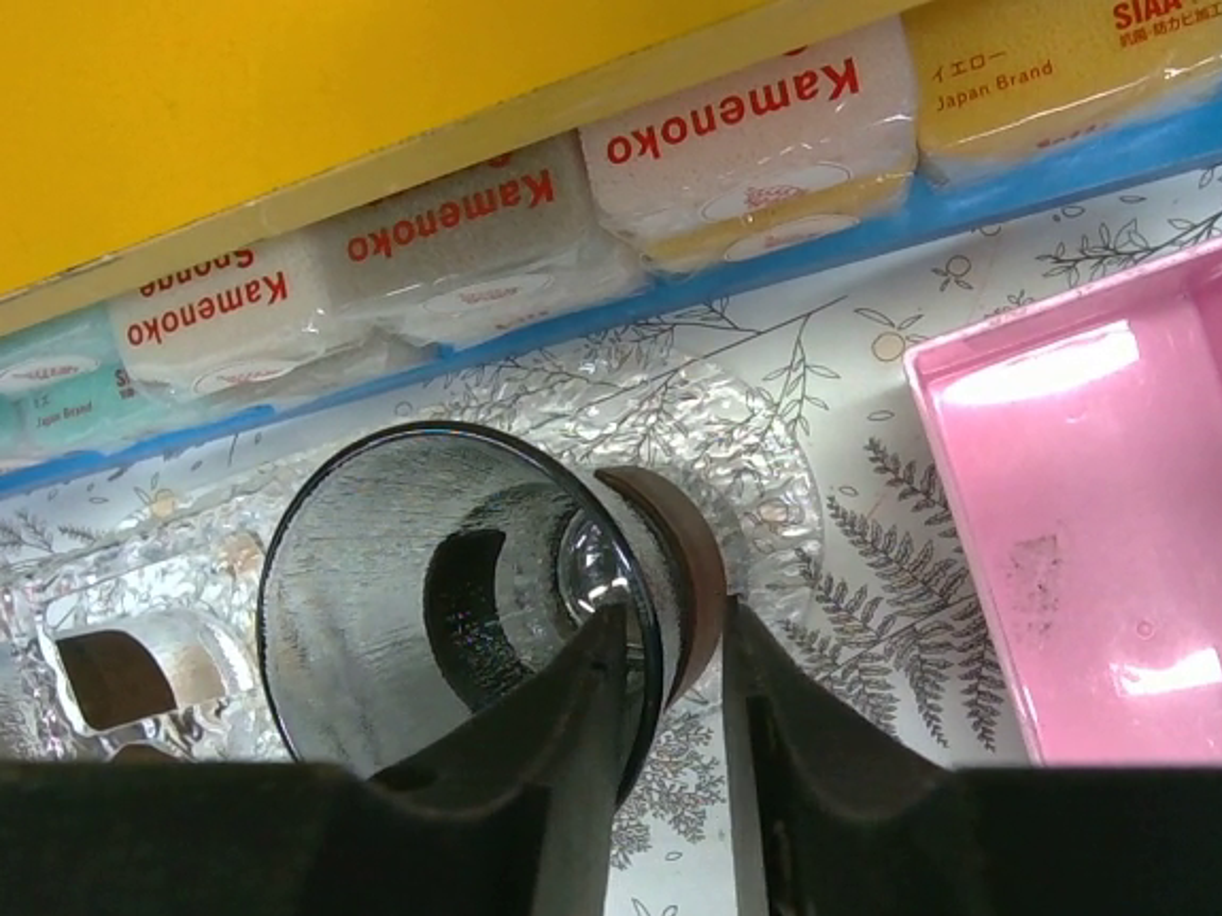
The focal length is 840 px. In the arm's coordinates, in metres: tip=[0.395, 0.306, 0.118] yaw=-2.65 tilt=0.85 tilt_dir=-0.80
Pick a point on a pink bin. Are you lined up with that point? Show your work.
Pink bin: at (1191, 489)
Going straight down, the gripper lands at: (673, 626)
Error right in the image ~ 0.105 m
Error up in the image ~ 0.022 m
Image right, in the arm's axes = (cos(yaw), sin(yaw)) = (cos(-2.65), sin(-2.65)) = (-0.882, -0.472)
Image up, in the arm's axes = (-sin(yaw), cos(yaw)) = (0.472, -0.882)
Move = error right * image right + error up * image up = 0.105 * (-0.882, -0.472) + 0.022 * (0.472, -0.882) = (-0.082, -0.069) m
Goal = tip + move = (0.395, 0.306) + (-0.082, -0.069) = (0.313, 0.237) m
Length of the move = sqrt((-0.082)**2 + (-0.069)**2) = 0.107 m
Lined up (within 0.02 m)? 0.107 >= 0.02, so no
